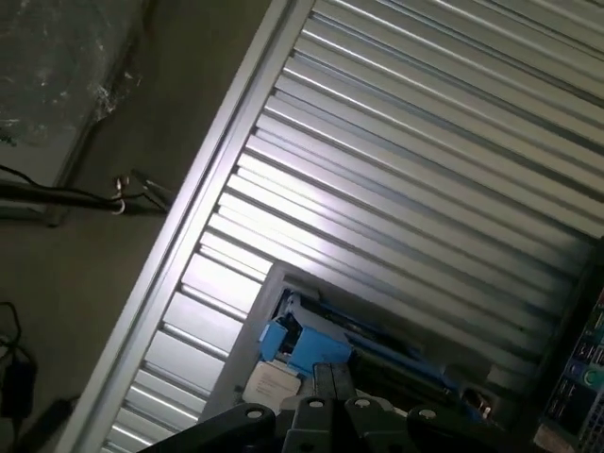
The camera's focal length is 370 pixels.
how much farther point [181, 251] is than point [406, 398]: 6 inches
point [552, 77] to point [181, 251] straight line: 15 inches
range to point [41, 278]: 46 inches
proximity winner point [396, 243] vs point [117, 127]: point [396, 243]
lens-to-point [297, 92] distance: 13 inches
point [552, 77] camera depth: 13 inches
